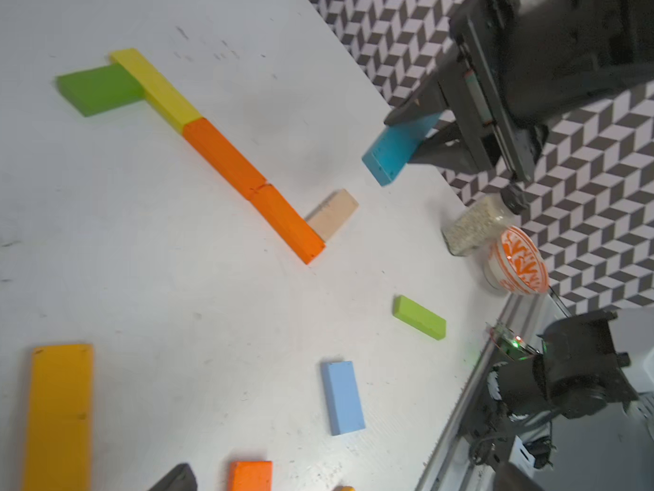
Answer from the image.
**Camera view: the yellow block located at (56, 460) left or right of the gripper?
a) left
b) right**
a

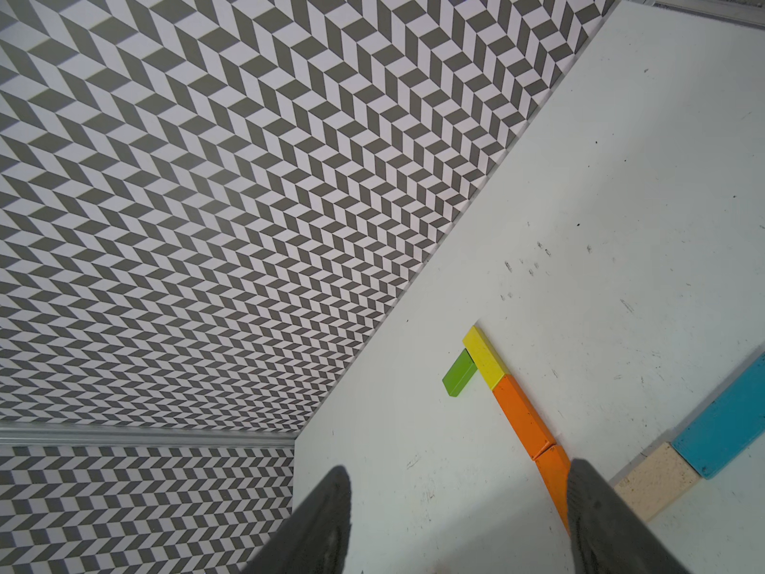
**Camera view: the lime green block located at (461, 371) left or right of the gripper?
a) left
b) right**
b

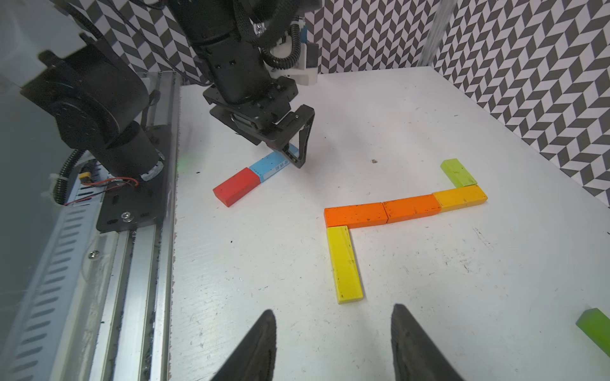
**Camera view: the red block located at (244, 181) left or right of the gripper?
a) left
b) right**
a

